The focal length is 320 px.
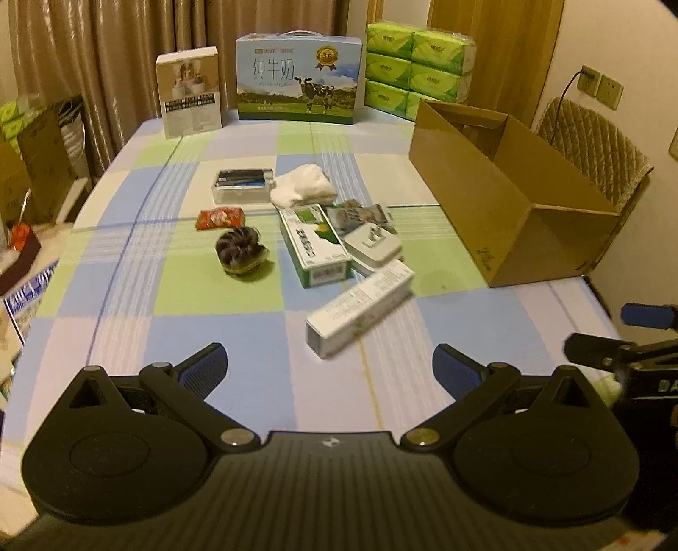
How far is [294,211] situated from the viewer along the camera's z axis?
39.5cm

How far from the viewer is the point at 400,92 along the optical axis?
0.697 metres

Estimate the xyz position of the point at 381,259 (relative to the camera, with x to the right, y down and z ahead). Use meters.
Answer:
(0.056, -0.012, 0.349)

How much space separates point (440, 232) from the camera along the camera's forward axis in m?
0.435

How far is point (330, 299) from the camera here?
13.35 inches

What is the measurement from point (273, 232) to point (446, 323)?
24.0 centimetres

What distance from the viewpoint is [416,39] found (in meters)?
0.569

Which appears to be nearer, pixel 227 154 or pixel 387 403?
pixel 387 403

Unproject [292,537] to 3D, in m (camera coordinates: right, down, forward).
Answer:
(-0.006, 0.041, 0.035)

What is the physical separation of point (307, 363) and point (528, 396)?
0.228 m

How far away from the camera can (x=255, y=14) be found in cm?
105.0

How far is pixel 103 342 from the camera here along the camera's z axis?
10.57 inches

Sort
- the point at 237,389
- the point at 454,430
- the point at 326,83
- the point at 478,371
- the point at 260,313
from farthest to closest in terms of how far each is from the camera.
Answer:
the point at 326,83 > the point at 260,313 > the point at 237,389 > the point at 478,371 > the point at 454,430

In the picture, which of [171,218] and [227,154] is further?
[227,154]

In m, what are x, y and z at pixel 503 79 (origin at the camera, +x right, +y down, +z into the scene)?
(0.536, -0.592, 0.747)

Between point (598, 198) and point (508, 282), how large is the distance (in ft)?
0.702

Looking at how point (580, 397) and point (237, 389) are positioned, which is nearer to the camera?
point (580, 397)

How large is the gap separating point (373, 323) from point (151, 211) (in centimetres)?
36.1

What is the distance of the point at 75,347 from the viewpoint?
25.6 centimetres

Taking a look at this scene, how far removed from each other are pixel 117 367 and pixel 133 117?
156.1cm

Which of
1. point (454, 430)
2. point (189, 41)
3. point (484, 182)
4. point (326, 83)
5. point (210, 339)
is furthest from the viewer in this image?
point (189, 41)

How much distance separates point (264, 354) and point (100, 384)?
223 mm

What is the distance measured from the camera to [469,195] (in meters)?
0.387
